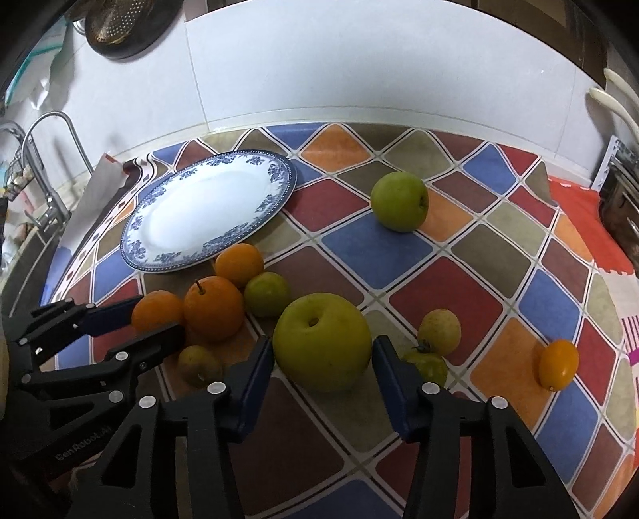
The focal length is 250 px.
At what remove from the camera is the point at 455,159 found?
0.27 metres

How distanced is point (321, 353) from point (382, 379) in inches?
1.12

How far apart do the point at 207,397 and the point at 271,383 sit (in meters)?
0.07

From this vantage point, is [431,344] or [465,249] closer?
[431,344]

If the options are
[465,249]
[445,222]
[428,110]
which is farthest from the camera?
[428,110]

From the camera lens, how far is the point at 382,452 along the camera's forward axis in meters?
0.10

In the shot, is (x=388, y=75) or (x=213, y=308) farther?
(x=388, y=75)

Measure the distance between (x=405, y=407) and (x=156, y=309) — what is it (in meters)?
0.14

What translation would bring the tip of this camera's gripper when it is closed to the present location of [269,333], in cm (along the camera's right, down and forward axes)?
(-3.5, 0.1, 2.3)

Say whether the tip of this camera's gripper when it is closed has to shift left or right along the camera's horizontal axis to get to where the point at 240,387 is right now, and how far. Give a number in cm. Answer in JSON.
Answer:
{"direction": "left", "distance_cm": 3.1}

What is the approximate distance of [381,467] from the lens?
0.10m

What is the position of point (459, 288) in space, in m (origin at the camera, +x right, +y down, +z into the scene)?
(0.101, 0.010, 0.163)

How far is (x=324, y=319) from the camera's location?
108 millimetres

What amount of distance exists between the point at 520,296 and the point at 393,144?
23.1 cm

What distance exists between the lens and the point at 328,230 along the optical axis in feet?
0.68

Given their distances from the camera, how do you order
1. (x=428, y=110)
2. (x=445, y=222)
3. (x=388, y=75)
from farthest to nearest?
1. (x=428, y=110)
2. (x=388, y=75)
3. (x=445, y=222)

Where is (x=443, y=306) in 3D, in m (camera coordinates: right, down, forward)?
(0.083, 0.022, 0.155)

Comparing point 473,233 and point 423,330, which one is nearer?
point 423,330

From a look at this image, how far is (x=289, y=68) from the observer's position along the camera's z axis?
9.29 inches

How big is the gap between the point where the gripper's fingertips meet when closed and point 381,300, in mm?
54

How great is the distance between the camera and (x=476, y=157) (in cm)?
25.7

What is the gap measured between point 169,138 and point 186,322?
0.36 meters

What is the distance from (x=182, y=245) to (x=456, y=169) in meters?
0.33

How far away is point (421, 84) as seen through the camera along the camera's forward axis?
0.23m

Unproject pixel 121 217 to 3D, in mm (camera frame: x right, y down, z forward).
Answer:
(-299, -84, 267)

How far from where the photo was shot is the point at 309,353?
0.10 m

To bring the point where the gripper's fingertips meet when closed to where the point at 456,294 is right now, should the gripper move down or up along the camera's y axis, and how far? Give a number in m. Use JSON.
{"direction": "up", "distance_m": 0.022}
